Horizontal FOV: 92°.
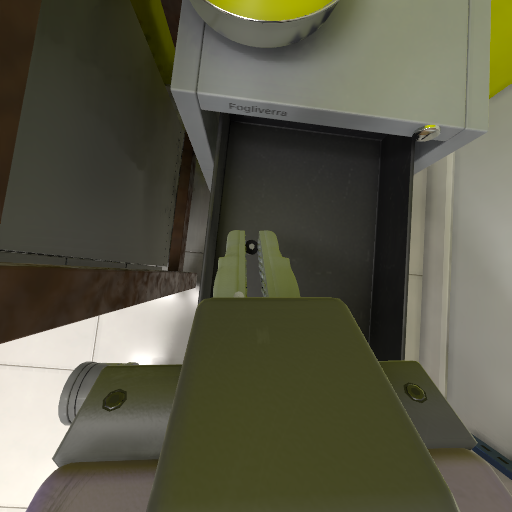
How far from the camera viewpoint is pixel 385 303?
0.277 metres

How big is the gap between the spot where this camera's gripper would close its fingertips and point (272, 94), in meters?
0.134

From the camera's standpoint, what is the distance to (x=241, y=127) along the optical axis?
0.313 metres

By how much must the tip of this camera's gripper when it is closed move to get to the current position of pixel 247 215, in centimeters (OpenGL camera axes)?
(-0.8, 4.0, -13.6)

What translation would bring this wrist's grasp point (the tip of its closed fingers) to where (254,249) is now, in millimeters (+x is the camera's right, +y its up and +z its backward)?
(2, -6, 2)

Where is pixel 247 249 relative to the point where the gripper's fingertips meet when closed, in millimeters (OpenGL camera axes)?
(-3, -6, 3)

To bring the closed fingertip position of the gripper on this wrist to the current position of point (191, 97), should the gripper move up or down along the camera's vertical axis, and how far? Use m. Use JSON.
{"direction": "up", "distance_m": 0.126}

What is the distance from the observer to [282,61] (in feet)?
0.691

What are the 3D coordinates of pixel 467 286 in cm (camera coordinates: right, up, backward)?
(59.6, -8.6, -69.0)

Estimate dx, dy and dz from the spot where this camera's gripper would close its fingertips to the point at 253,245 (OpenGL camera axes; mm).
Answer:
(1, -3, 8)

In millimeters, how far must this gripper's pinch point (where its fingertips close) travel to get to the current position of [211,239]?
98

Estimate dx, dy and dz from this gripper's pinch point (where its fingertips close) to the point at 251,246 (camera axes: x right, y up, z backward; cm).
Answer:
(0.0, -0.4, 0.8)

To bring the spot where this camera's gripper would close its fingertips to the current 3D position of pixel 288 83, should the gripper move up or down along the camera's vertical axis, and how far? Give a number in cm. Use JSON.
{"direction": "up", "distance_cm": 13.7}

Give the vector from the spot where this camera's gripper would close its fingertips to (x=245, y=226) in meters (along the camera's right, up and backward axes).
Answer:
(-0.010, 0.027, -0.135)

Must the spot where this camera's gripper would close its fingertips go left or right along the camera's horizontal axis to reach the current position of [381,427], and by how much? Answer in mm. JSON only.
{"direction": "right", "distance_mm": 18}

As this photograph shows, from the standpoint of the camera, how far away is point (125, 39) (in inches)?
16.95

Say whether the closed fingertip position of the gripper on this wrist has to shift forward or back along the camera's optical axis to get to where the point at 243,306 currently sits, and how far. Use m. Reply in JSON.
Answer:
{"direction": "back", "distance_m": 0.120}
